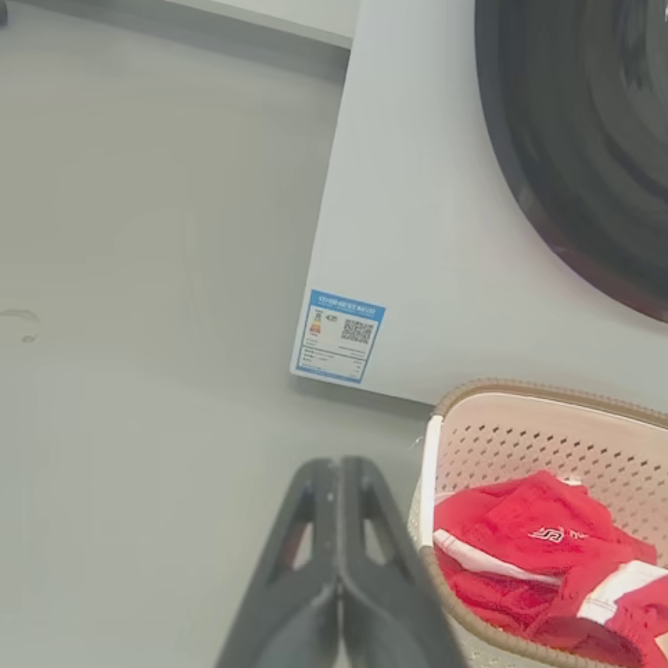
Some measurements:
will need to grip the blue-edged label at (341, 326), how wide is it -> 2.6 in.
